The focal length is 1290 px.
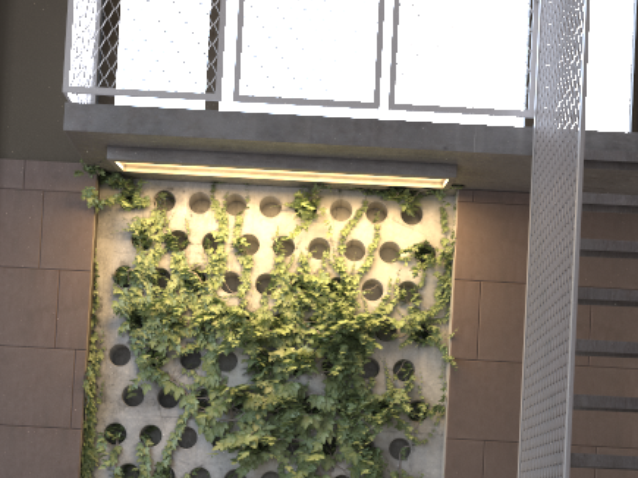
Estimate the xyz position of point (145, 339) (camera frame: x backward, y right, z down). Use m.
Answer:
(-8.25, -1.11, 0.64)

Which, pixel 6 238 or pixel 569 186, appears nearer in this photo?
pixel 569 186

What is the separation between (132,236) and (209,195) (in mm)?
560

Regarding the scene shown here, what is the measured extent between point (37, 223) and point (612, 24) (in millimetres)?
3946

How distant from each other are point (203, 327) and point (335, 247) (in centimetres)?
100

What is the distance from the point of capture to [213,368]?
321 inches

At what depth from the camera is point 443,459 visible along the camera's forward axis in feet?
26.3

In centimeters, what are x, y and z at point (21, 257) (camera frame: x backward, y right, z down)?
(-825, -189, 12)

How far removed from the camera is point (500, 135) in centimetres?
754

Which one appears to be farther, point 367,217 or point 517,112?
point 367,217

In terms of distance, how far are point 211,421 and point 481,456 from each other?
1.71 metres

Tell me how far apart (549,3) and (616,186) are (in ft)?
4.40

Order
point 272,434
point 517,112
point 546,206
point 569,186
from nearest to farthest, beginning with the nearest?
point 569,186
point 546,206
point 517,112
point 272,434

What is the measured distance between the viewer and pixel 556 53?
689 centimetres

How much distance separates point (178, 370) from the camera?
325 inches

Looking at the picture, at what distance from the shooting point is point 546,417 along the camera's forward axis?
633 cm

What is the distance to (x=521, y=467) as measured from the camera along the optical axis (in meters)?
6.96

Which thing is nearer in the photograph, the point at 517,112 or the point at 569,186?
the point at 569,186

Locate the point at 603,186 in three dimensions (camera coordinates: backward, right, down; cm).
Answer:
(-809, 175, -31)

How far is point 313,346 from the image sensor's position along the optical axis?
810 centimetres

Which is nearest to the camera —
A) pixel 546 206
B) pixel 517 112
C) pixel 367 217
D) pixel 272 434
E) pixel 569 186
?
pixel 569 186

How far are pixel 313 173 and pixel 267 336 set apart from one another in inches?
41.2

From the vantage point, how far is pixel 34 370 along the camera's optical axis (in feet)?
26.6
